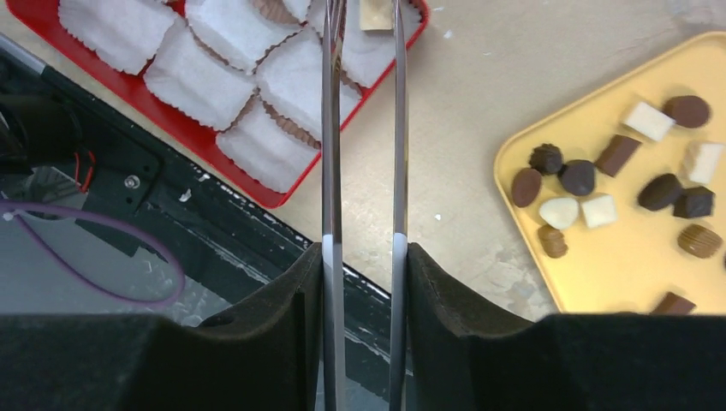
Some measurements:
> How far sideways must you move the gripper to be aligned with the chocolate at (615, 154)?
Right 8.5 in
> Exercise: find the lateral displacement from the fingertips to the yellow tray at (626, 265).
Right 10.2 in
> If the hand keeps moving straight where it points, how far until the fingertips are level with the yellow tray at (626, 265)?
4.2 in
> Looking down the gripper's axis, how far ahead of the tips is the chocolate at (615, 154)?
6.2 in
